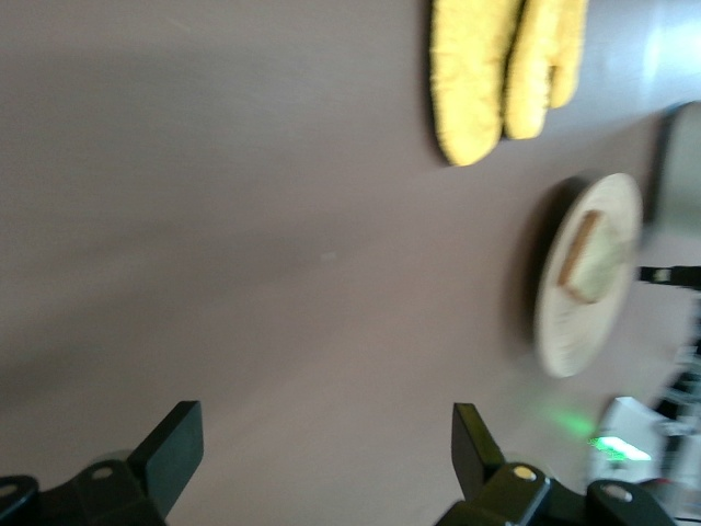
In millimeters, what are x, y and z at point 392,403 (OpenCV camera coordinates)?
(39, 138, 430)

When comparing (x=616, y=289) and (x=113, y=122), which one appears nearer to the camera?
(x=113, y=122)

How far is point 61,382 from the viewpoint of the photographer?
0.229m

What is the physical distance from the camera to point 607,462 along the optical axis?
95.1cm

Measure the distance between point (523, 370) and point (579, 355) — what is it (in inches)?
6.47

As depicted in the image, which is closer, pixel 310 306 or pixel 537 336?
pixel 310 306

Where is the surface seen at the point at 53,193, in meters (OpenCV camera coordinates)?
(-0.149, -0.037, 0.209)

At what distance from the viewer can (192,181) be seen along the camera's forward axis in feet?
0.825

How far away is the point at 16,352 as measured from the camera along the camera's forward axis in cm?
21.3

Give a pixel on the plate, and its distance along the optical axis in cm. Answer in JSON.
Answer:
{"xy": [575, 322], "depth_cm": 68.5}

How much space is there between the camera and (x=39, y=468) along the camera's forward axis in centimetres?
23.2

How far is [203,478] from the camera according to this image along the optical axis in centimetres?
30.2

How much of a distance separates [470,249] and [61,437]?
383 mm

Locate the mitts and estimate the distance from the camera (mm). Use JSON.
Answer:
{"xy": [504, 71], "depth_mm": 400}

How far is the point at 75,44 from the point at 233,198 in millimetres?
110

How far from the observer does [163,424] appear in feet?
0.431

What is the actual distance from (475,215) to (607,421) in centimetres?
79.5

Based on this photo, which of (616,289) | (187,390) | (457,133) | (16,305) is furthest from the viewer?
(616,289)

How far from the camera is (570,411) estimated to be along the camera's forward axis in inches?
31.50
